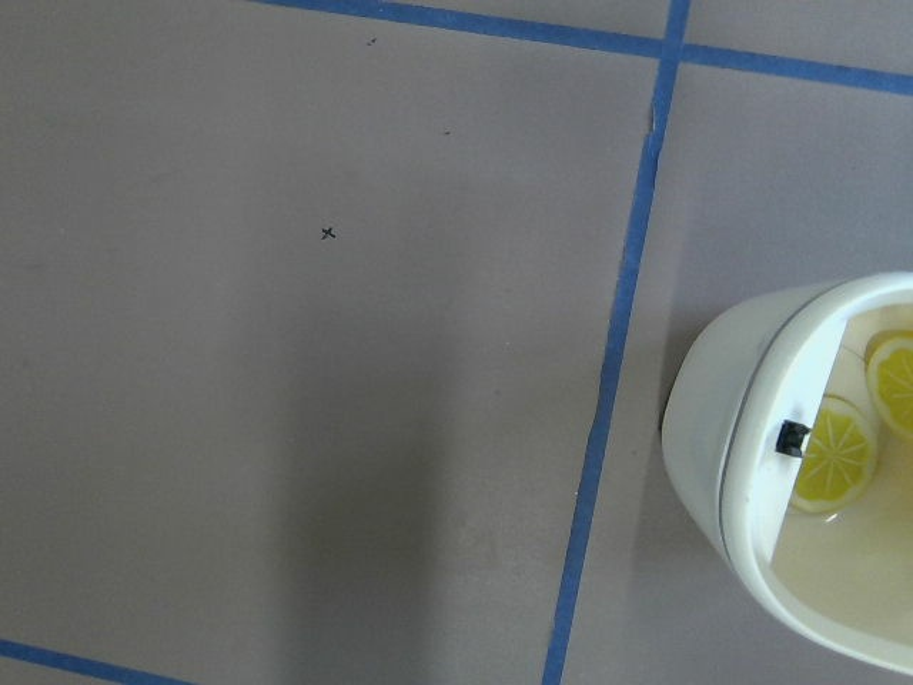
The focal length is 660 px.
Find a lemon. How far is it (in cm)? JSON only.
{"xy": [838, 463], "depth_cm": 34.3}
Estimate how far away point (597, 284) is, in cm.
35.8
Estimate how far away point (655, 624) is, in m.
0.365
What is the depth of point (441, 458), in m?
0.369
